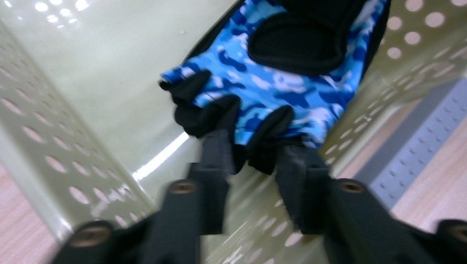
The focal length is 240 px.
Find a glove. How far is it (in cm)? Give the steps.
Location: (239, 96)
Edges: (161, 84), (358, 84)
Span in pixels = 358 - 161 = 197 px
Actual span ≈ 10.3 cm
Distance = focal length * actual span / span in pixels = 240 * 10.3 / 197 = 12.5 cm
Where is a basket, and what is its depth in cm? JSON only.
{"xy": [96, 151], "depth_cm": 13.8}
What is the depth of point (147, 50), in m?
0.18
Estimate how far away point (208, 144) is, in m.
0.09
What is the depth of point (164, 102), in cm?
16.7
